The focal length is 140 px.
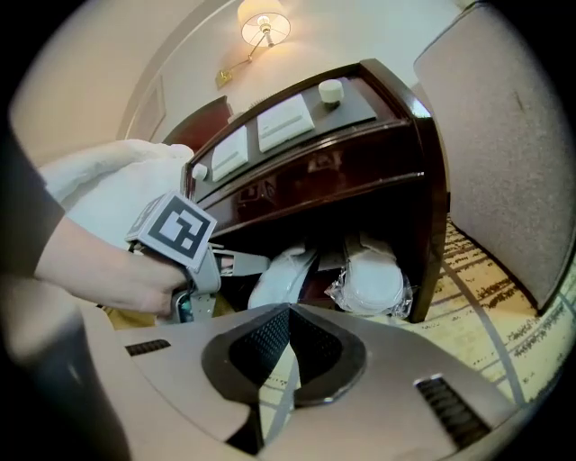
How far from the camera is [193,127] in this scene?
67.5 centimetres

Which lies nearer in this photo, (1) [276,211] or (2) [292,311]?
(2) [292,311]

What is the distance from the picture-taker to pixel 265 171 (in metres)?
0.184

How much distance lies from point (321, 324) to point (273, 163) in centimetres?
19.4

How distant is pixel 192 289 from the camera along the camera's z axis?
0.124m

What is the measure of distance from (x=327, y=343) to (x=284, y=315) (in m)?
0.040

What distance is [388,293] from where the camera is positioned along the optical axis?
159 mm

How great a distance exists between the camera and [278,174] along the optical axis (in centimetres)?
18.2

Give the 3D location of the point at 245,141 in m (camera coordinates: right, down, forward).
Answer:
(-0.076, -0.163, 0.207)

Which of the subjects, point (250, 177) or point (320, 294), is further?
point (320, 294)

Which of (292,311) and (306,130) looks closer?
(292,311)

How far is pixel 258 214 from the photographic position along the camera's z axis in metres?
0.218

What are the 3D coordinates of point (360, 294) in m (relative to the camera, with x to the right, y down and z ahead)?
(0.105, 0.089, 0.176)

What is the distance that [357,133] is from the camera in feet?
0.428

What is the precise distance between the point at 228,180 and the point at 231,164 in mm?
29

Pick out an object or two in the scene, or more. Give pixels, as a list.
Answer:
- small lit wall lamp (264, 25)

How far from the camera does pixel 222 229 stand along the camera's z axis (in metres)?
0.258

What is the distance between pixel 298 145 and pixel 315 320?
19.8cm
